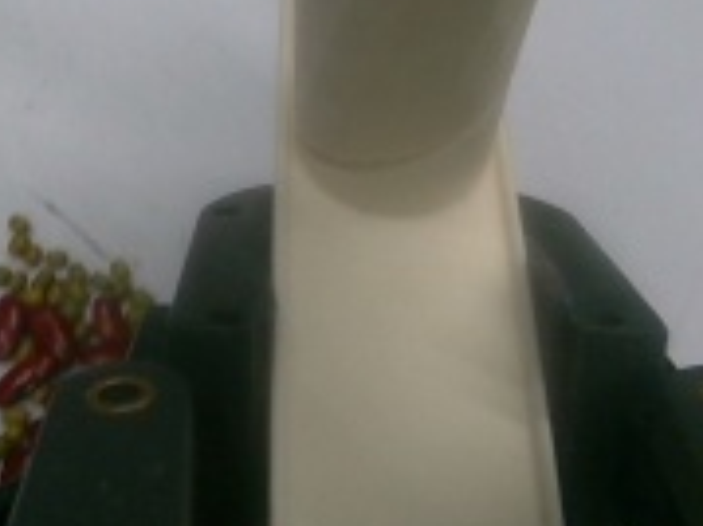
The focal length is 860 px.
What is the distance between the camera and the cream brush at 422,355? Reply in plain English.
=> In this image, the depth of the cream brush at 422,355 is roughly 8.7 cm.
I'd like the distance from the camera to the surface at 646,410. Reply in plain English.
=> The surface at 646,410 lies at roughly 7.8 cm from the camera.
For this image, is the camera closer to the surface at 304,473 or not, when compared with the surface at 60,96? (yes/no)
=> Yes
At what distance from the camera does the surface at 402,123 appear? Reply in plain English.
=> The surface at 402,123 is at a depth of 9.1 cm.
Let me know the depth of the surface at 642,421. Reply in plain English.
=> In camera coordinates, the surface at 642,421 has a depth of 7.9 cm.
Tell me the distance from the viewpoint to the surface at 288,410. Reply in plain English.
=> The surface at 288,410 appears at a camera distance of 8.4 cm.
How far away from the viewer does the surface at 433,492 sit? Reply in plain English.
=> From the lens, the surface at 433,492 is about 8.0 cm away.
what is distance between the cream brush at 422,355 and the surface at 642,421
Reply in plain English.
=> The surface at 642,421 lies at a distance from the cream brush at 422,355 of about 2.1 cm.
